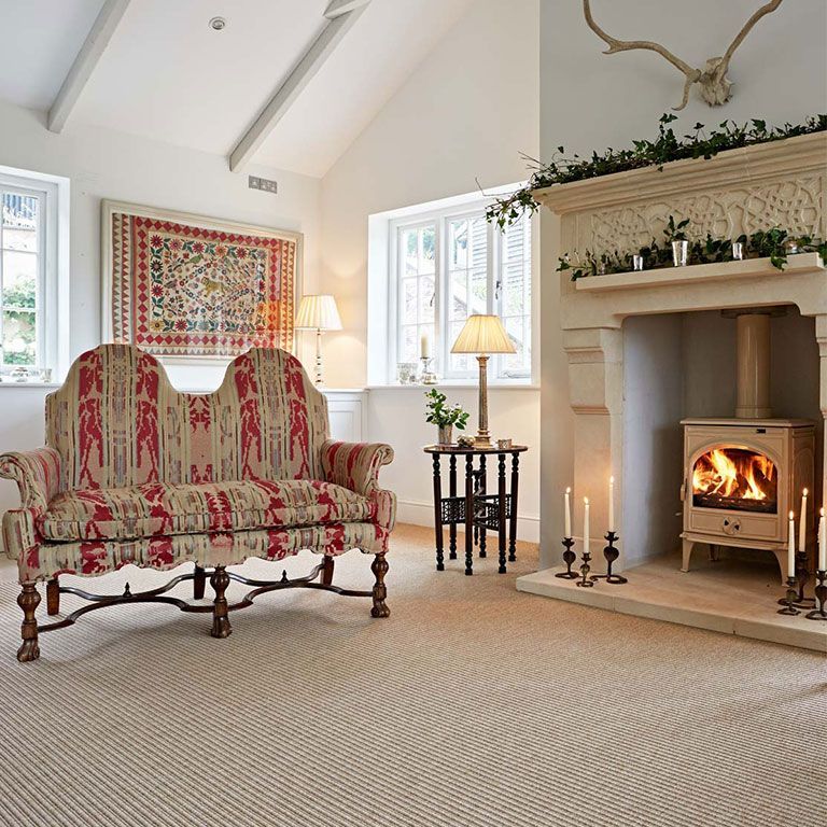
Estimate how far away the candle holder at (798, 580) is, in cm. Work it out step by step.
Edge pixels: (803, 552), (795, 606)
True size ~ 20.8 cm
Size in pixels = sqrt((803 - 795)**2 + (606 - 552)**2) = 55 px
Focal length ~ 860 px
Depth = focal length * true size / size in pixels = 860 * 20.8 / 55 = 325.2 cm
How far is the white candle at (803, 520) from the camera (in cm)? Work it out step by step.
Edge pixels: (804, 488), (801, 552)
True size ~ 24.2 cm
Size in pixels = sqrt((804 - 801)**2 + (552 - 488)**2) = 64 px
Depth = focal length * true size / size in pixels = 860 * 24.2 / 64 = 325.2 cm
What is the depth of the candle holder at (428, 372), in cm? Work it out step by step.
Edge pixels: (427, 356), (428, 385)
True size ~ 19.9 cm
Size in pixels = sqrt((428 - 427)**2 + (385 - 356)**2) = 29 px
Depth = focal length * true size / size in pixels = 860 * 19.9 / 29 = 590.1 cm
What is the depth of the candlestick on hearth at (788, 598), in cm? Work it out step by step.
Edge pixels: (789, 577), (789, 615)
True size ~ 14.3 cm
Size in pixels = 615 - 577 = 38 px
Depth = focal length * true size / size in pixels = 860 * 14.3 / 38 = 323.6 cm
